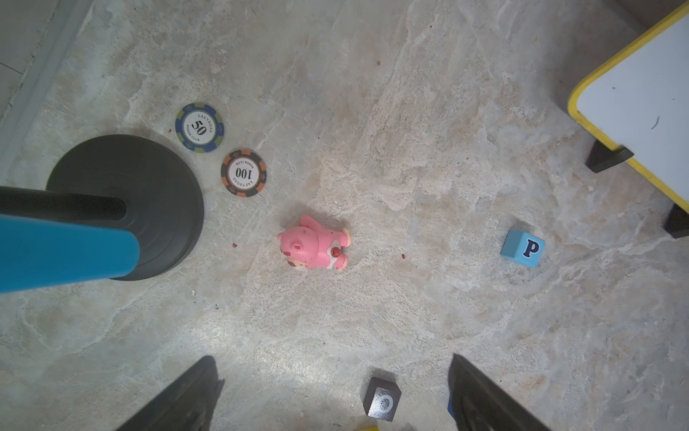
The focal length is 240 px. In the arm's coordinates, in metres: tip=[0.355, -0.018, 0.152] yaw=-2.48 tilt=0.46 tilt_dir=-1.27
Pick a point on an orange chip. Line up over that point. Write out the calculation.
Orange chip: at (244, 173)
Where the gripper would land: (310, 276)
Gap right in the image ≈ -0.059 m
Gap up in the image ≈ 0.090 m
Image right, in the arm's axes = (cos(yaw), sin(yaw)) = (cos(-2.48), sin(-2.48)) = (-0.789, -0.614)
Image up, in the arm's axes = (-sin(yaw), cos(yaw)) = (0.614, -0.789)
Move = gap right × image right + gap up × image up = -0.059 × (-0.789, -0.614) + 0.090 × (0.614, -0.789) = (0.102, -0.035) m
Target = tip + move = (0.355, -0.018) + (0.102, -0.035) = (0.457, -0.053) m
Distance to move = √(0.102² + (-0.035)²) = 0.108 m
Lined up before the move (within 0.02 m)? 0.108 ≥ 0.02, so no
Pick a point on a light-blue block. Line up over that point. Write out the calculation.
Light-blue block: at (522, 248)
Where the gripper would land: (310, 276)
Gap right in the image ≈ 0.212 m
Gap up in the image ≈ 0.024 m
Image right, in the arm's axes = (cos(yaw), sin(yaw)) = (cos(-2.48), sin(-2.48)) = (-0.789, -0.614)
Image up, in the arm's axes = (-sin(yaw), cos(yaw)) = (0.614, -0.789)
Move = gap right × image right + gap up × image up = 0.212 × (-0.789, -0.614) + 0.024 × (0.614, -0.789) = (-0.153, -0.149) m
Target = tip + move = (0.355, -0.018) + (-0.153, -0.149) = (0.202, -0.167) m
Distance to move = √((-0.153)² + (-0.149)²) = 0.214 m
Lined up before the move (within 0.02 m)? 0.214 ≥ 0.02, so no
